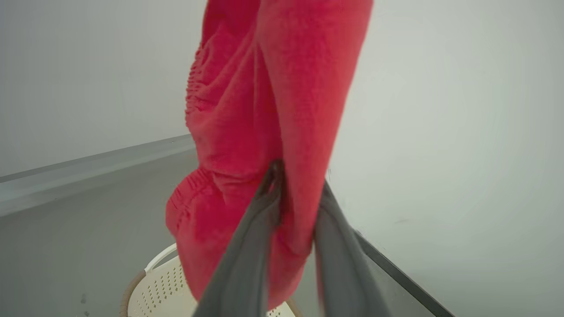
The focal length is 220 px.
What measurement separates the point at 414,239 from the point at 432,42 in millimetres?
565

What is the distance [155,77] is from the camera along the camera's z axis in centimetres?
65.3

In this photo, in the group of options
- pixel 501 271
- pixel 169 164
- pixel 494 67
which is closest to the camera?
pixel 494 67

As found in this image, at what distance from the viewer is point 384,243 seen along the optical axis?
77.6 cm

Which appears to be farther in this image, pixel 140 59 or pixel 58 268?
pixel 140 59

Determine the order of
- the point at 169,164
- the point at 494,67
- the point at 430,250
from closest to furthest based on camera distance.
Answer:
the point at 494,67 → the point at 430,250 → the point at 169,164

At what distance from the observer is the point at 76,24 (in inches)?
18.66

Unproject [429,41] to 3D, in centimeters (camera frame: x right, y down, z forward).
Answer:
(37.2, -34.3, 53.7)

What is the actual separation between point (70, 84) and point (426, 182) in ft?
3.260

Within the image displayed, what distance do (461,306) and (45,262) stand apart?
1158 mm

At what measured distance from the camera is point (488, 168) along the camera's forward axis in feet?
1.708

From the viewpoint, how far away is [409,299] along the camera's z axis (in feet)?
2.446

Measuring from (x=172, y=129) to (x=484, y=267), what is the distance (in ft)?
3.507

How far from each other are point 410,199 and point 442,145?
0.609ft

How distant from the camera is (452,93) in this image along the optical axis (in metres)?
0.533

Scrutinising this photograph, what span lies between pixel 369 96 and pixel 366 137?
0.129 metres

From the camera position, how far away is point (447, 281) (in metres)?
0.658

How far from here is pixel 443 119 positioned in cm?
55.9

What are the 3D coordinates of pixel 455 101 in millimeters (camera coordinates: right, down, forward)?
(433, -189, 532)

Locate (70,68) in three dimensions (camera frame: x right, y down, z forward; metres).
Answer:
(-0.523, -0.269, 0.513)

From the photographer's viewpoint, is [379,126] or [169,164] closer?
[379,126]

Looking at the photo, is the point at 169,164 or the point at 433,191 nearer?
the point at 433,191

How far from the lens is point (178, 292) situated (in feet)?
1.576
